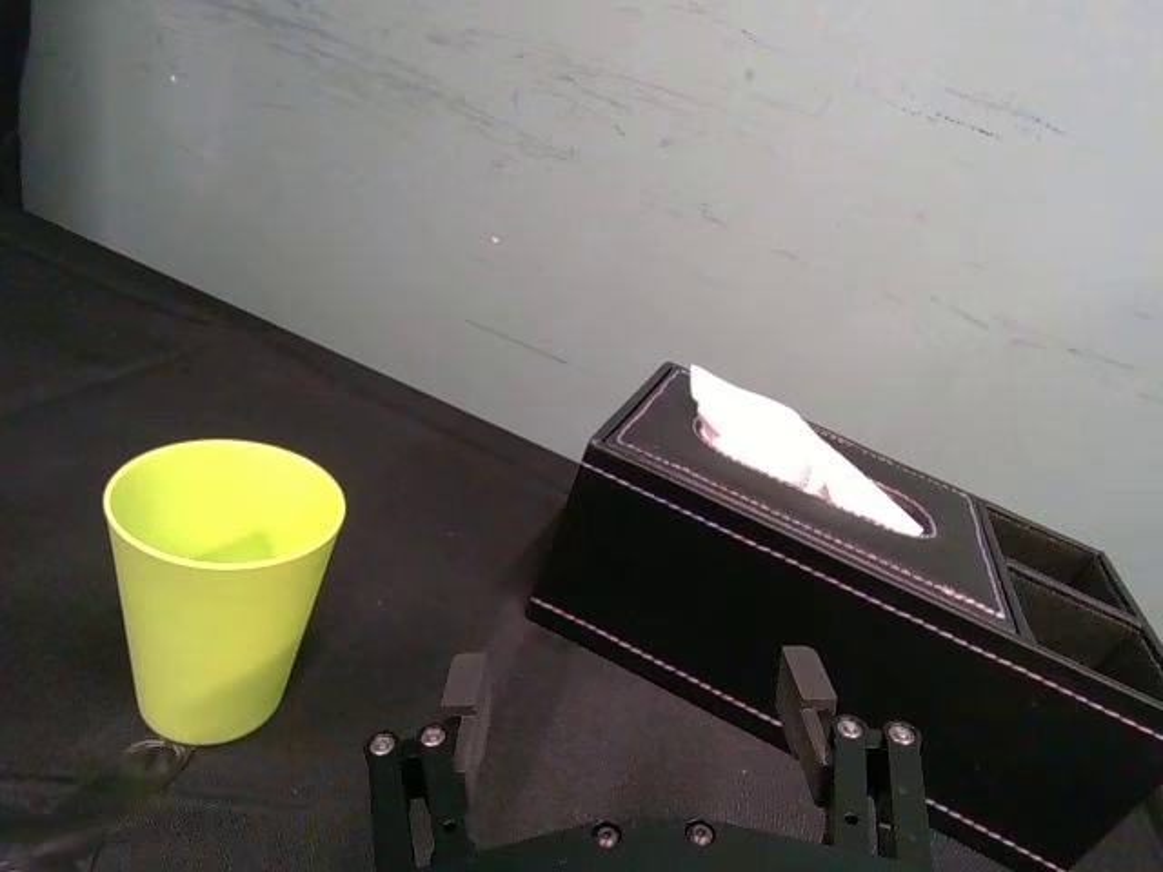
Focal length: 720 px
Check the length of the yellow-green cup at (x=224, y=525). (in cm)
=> It measures roughly 9 cm.
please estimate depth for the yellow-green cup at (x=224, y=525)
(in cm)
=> Somewhere near 24 cm.
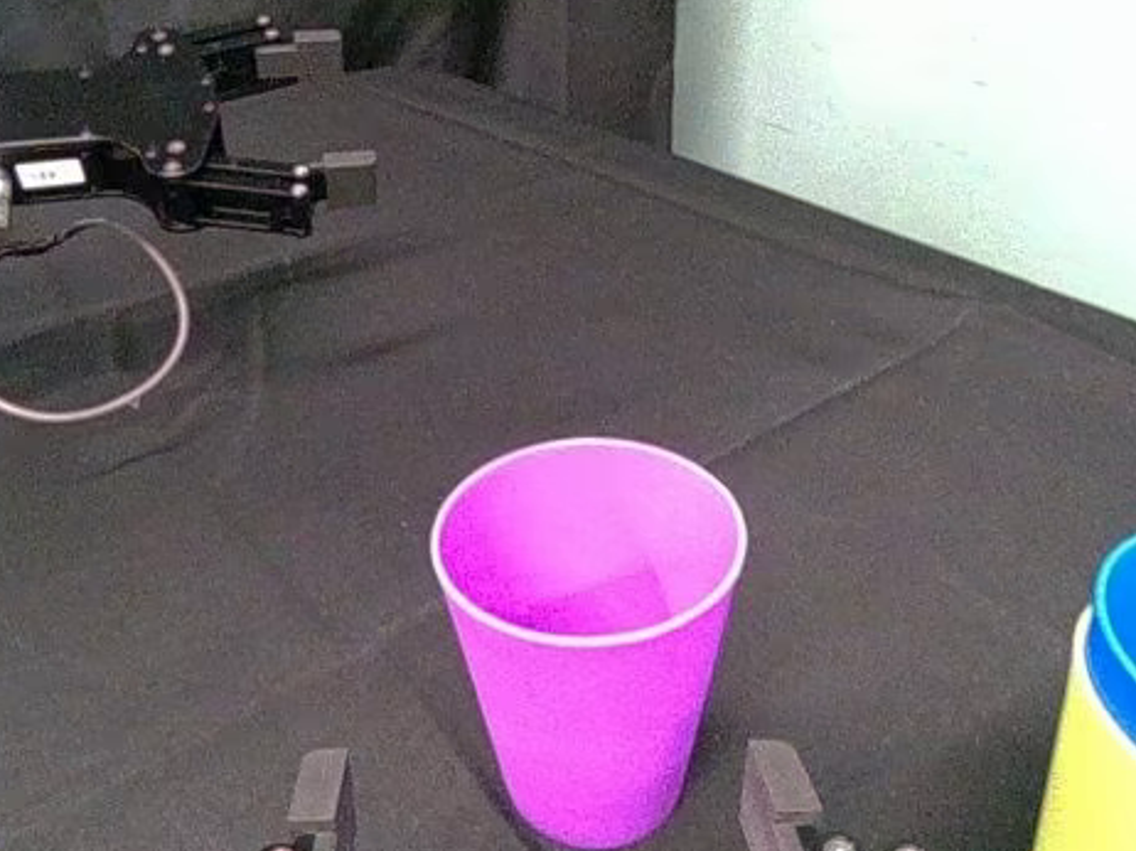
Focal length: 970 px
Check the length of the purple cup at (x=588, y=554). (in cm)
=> It measures roughly 9 cm.
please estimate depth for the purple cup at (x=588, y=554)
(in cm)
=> Somewhere near 24 cm.
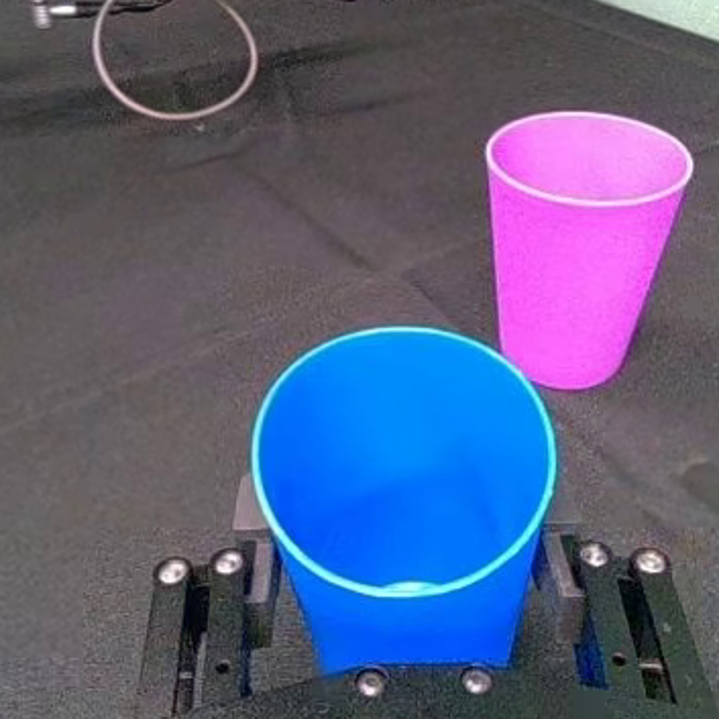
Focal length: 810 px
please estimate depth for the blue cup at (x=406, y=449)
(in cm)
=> Somewhere near 19 cm.
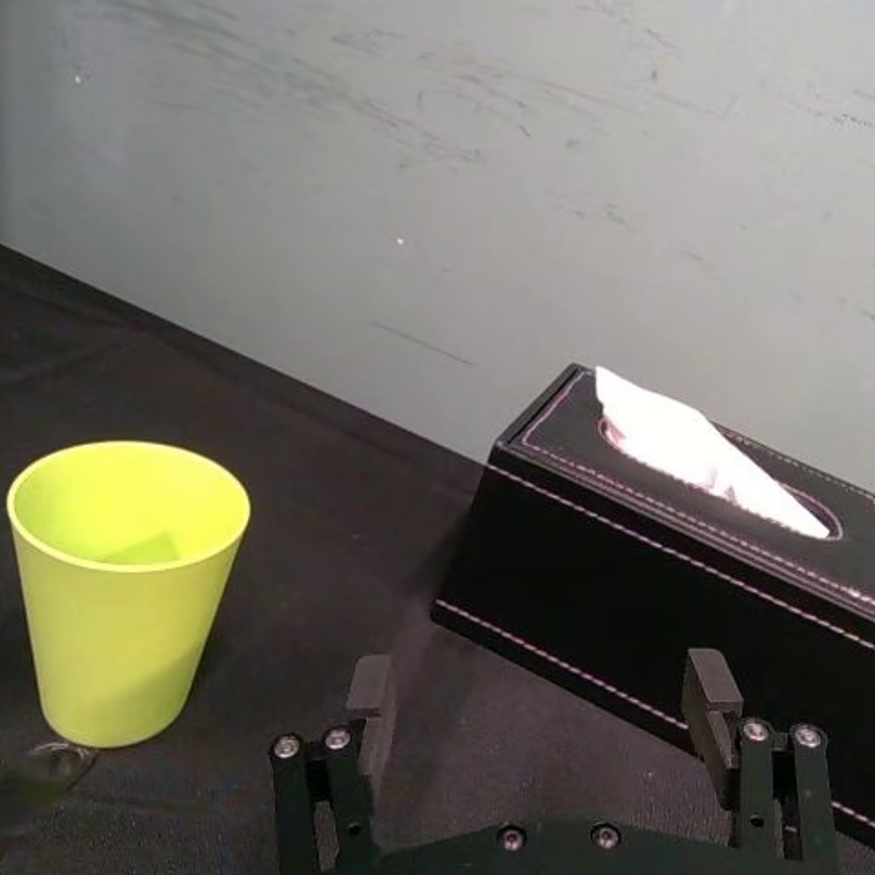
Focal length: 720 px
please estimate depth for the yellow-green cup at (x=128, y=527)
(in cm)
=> Somewhere near 24 cm.
